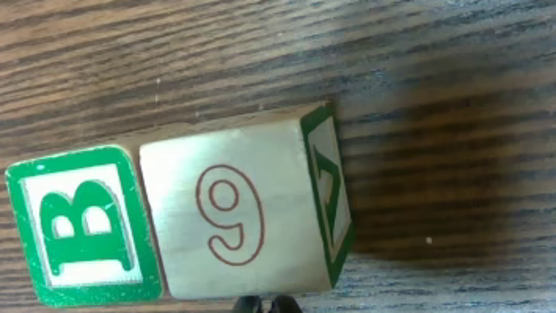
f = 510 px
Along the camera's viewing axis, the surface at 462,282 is 11 centimeters out.
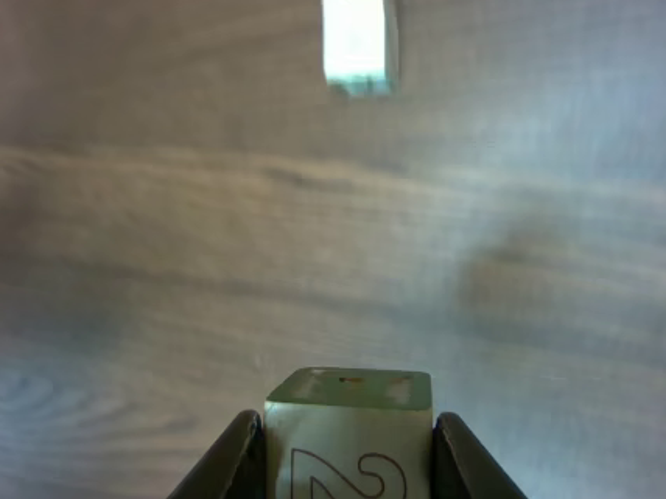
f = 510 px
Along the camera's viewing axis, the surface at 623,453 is 23 centimeters out.
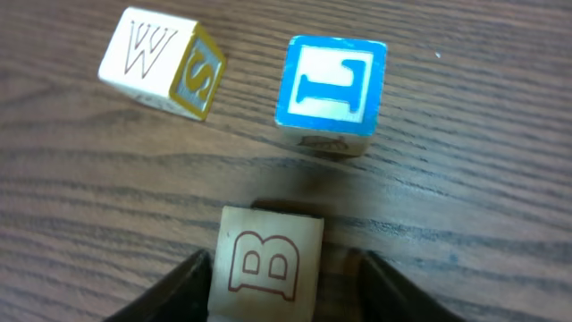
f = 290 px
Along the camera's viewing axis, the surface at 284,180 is 11 centimeters out.
